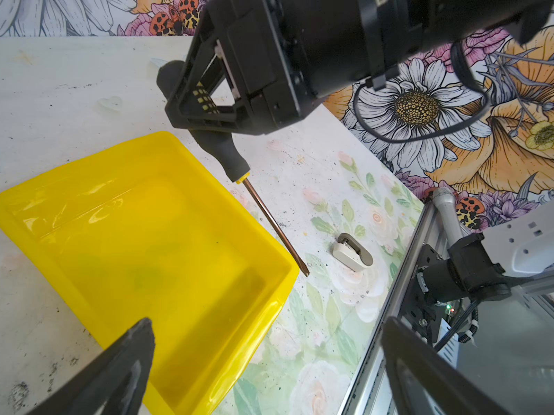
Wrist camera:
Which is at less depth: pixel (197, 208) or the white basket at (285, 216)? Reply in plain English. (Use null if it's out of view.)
null
